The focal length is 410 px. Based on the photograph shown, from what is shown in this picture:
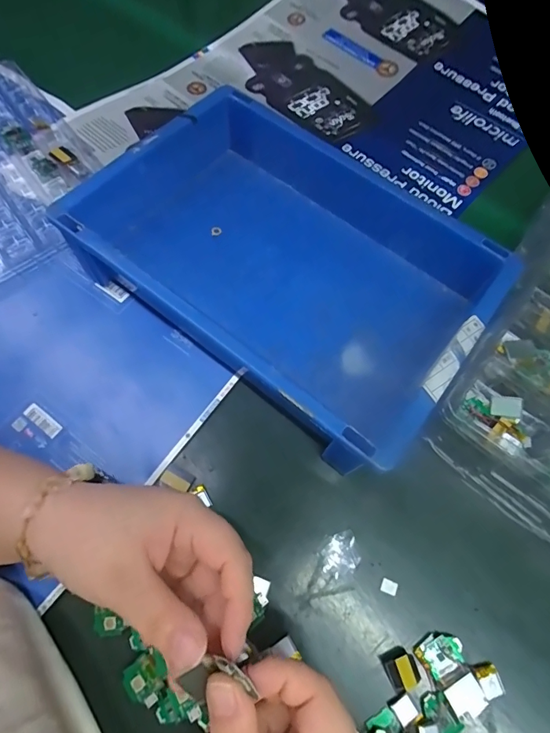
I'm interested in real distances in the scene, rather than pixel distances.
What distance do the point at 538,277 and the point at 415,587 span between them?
24.4 centimetres

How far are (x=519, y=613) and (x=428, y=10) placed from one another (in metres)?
0.681

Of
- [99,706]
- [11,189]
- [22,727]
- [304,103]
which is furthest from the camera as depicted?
[304,103]

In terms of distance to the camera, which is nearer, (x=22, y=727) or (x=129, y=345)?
(x=22, y=727)

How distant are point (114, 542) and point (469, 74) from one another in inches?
24.33

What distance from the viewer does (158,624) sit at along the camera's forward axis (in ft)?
0.612

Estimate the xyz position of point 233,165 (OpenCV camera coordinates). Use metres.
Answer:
(-0.042, -0.202, 0.414)

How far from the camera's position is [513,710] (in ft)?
0.860

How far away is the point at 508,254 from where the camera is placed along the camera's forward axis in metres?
0.322

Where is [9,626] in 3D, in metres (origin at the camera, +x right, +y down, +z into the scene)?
(-0.140, 0.137, 0.218)

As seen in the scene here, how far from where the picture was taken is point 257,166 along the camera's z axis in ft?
1.374

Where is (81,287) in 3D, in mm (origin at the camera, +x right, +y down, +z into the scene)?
(-167, -68, 357)

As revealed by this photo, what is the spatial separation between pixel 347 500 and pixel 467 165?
38.6 centimetres

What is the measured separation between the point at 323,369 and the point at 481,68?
1.494ft

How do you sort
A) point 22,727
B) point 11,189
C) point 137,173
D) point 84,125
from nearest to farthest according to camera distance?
1. point 22,727
2. point 137,173
3. point 11,189
4. point 84,125

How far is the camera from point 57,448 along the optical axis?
1.014 ft

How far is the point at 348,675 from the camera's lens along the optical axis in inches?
10.40

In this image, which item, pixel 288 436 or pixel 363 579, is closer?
pixel 363 579

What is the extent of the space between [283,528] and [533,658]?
184 millimetres

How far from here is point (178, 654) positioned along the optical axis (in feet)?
0.596

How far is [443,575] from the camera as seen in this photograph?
0.934 ft

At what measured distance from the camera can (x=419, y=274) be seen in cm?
37.3

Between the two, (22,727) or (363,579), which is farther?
(363,579)
